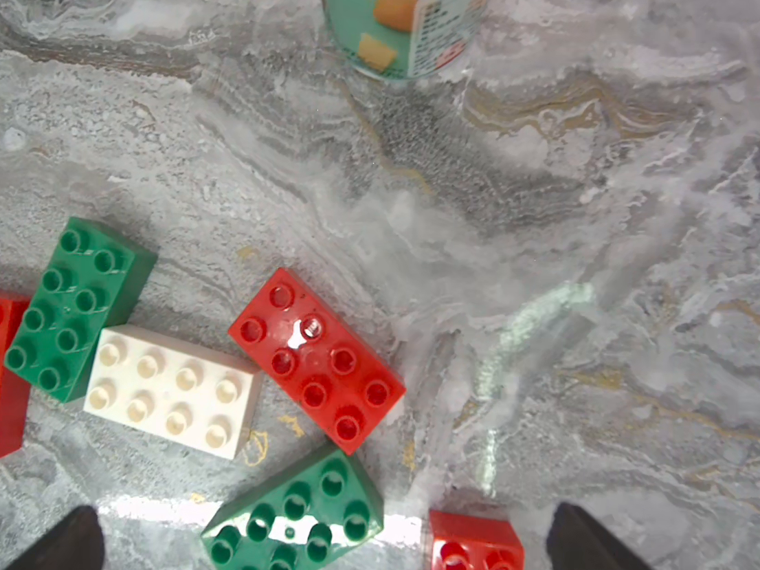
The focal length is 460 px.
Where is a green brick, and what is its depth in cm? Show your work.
Position in the image: (98, 267)
Edge pixels: (37, 290), (108, 326)
Size in pixels = √((108 - 37)² + (326 - 290)²) = 80 px
Actual size ≈ 3.3 cm
Depth = focal length × actual size / size in pixels = 460 × 3.3 / 80 = 19.0 cm
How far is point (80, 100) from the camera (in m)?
0.207
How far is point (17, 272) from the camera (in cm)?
20.8
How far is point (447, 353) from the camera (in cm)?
18.6
